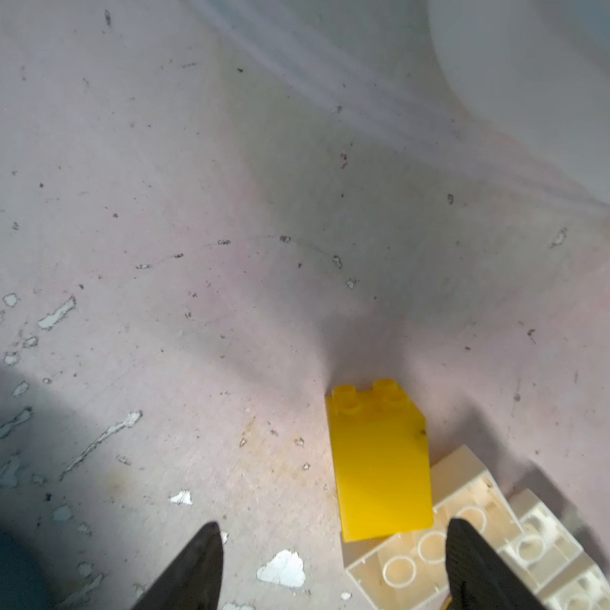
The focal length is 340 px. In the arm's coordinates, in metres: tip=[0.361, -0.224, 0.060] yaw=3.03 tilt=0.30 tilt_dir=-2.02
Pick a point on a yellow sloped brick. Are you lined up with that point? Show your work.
Yellow sloped brick: pixel (378, 463)
Where the gripper would land: (317, 443)
Error right in the image ≈ 0.018 m
Error up in the image ≈ 0.008 m (measured parallel to the ground, though from here the point appears below the landing spot)
Image right, in the arm's axes = (cos(yaw), sin(yaw)) = (cos(3.03), sin(3.03)) = (-0.994, 0.111)
Image up, in the arm's axes = (-sin(yaw), cos(yaw)) = (-0.111, -0.994)
Move = error right × image right + error up × image up = 0.018 × (-0.994, 0.111) + 0.008 × (-0.111, -0.994) = (-0.019, -0.006) m
New position = tip + move = (0.361, -0.224) + (-0.019, -0.006) = (0.342, -0.230) m
Distance to move = √((-0.019)² + (-0.006)²) = 0.01992 m
Lined up (within 0.02 m)? 0.01992 < 0.02, so yes
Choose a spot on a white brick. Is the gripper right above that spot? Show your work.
White brick: pixel (413, 565)
Where the gripper would land: (317, 443)
Error right in the image ≈ 0.037 m
Error up in the image ≈ -0.039 m
Image right, in the arm's axes = (cos(yaw), sin(yaw)) = (cos(3.03), sin(3.03)) = (-0.994, 0.111)
Image up, in the arm's axes = (-sin(yaw), cos(yaw)) = (-0.111, -0.994)
Move = error right × image right + error up × image up = 0.037 × (-0.994, 0.111) + (-0.039) × (-0.111, -0.994) = (-0.032, 0.043) m
New position = tip + move = (0.361, -0.224) + (-0.032, 0.043) = (0.329, -0.181) m
Distance to move = √((-0.032)² + 0.043²) = 0.054 m
Lined up (within 0.02 m)? 0.054 ≥ 0.02, so no
